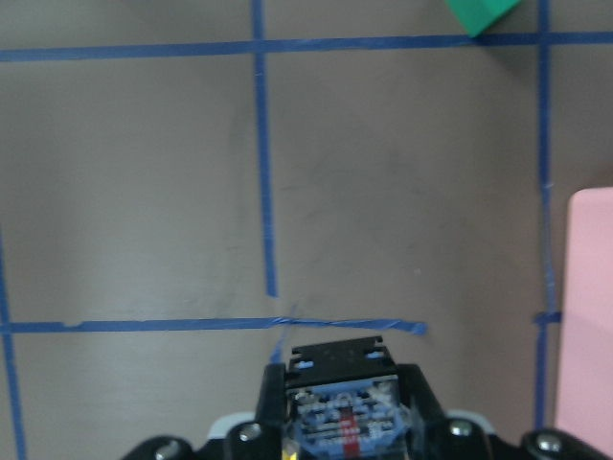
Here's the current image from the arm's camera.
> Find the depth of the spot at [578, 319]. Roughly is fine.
36cm.
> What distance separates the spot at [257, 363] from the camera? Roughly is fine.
39cm.
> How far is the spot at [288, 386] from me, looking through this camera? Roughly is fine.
13cm.
